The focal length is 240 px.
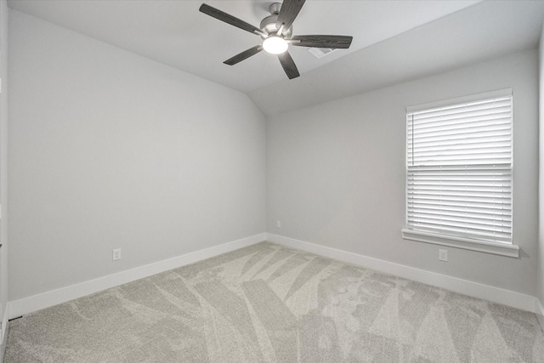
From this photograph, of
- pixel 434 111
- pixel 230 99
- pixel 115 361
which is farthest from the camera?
pixel 230 99

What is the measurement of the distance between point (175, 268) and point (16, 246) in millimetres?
1545

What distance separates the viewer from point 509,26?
6.68 ft

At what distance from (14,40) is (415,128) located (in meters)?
4.05

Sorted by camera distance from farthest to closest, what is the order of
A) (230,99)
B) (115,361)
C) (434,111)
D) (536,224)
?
1. (230,99)
2. (434,111)
3. (536,224)
4. (115,361)

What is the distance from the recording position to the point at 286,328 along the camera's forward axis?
193 cm

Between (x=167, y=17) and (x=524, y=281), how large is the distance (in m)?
4.09

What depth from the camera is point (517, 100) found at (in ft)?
7.42

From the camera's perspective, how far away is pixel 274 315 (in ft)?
6.92

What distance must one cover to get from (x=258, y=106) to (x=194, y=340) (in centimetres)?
358

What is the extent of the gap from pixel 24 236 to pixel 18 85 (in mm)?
1328

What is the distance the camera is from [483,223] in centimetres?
244

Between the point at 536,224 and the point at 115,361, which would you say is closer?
the point at 115,361

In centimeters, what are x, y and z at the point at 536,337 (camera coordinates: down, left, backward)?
(120, -204, -185)

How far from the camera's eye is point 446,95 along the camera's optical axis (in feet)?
8.66

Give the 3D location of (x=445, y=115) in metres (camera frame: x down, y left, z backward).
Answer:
(-0.73, -1.92, -2.66)

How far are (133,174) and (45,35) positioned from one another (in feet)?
4.85

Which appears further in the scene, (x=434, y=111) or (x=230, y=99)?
(x=230, y=99)

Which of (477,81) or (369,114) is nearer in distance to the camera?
(477,81)

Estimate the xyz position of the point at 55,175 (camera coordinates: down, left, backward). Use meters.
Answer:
(-0.06, 2.06, -2.29)

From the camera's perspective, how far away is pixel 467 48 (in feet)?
7.60

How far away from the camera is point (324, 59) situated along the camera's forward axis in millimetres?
2902

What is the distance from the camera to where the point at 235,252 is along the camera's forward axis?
3.78m
